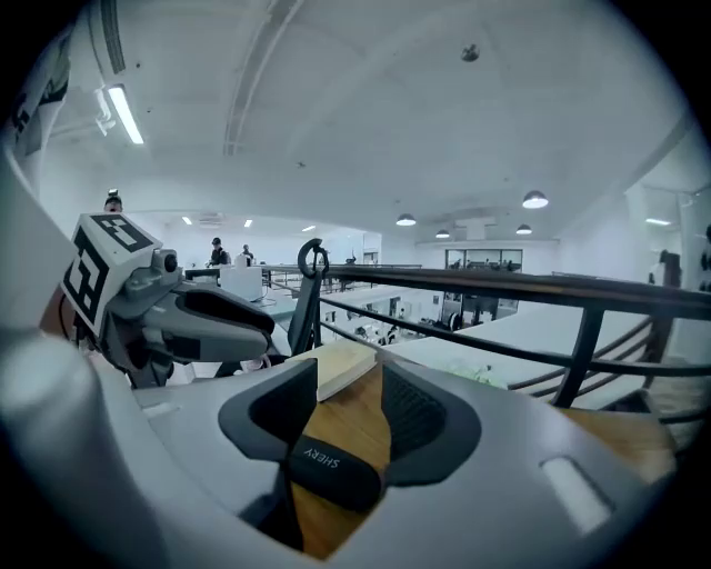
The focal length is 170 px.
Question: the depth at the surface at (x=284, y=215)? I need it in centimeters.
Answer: I'd say 402.7 cm.

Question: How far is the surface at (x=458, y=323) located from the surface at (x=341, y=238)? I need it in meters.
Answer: The distance is about 5.109 m.

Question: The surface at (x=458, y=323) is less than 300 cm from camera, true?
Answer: No

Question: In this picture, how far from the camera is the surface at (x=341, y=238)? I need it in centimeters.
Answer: Approximately 583.8 cm.

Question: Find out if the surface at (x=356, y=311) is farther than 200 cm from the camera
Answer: No

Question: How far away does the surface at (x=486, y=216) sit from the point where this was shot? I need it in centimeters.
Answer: Estimated at 424.1 cm.

